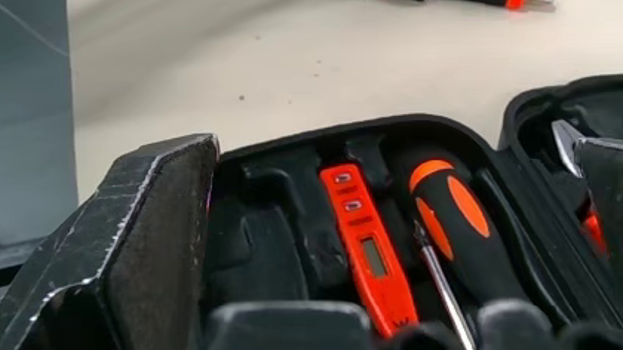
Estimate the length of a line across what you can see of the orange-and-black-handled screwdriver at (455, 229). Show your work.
Actual size ≈ 2.5 cm
Opposite edges: (431, 241), (487, 214)
Size in the image = sqrt((487 - 431)^2 + (241 - 214)^2) = 62 px
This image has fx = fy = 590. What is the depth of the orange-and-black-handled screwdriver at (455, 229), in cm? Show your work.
Depth = focal length * actual size / size in the image = 590 * 2.5 / 62 = 23.8 cm
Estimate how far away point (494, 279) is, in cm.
21.6
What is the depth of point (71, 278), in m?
0.058
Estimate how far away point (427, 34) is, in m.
0.335
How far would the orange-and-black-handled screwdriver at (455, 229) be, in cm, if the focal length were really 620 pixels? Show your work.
Depth = focal length * actual size / size in the image = 620 * 2.5 / 62 = 25.0 cm
